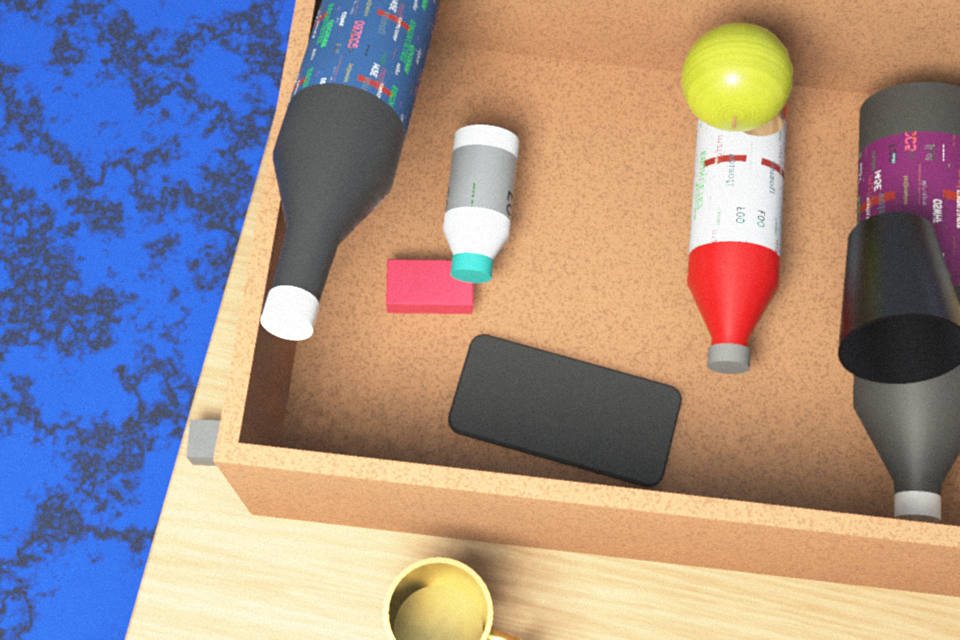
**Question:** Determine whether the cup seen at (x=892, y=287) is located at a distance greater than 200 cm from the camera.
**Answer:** no

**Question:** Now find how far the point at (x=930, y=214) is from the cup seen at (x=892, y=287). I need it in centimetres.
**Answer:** about 11.9 cm

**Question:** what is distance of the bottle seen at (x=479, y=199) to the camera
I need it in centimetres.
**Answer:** about 96.0 cm

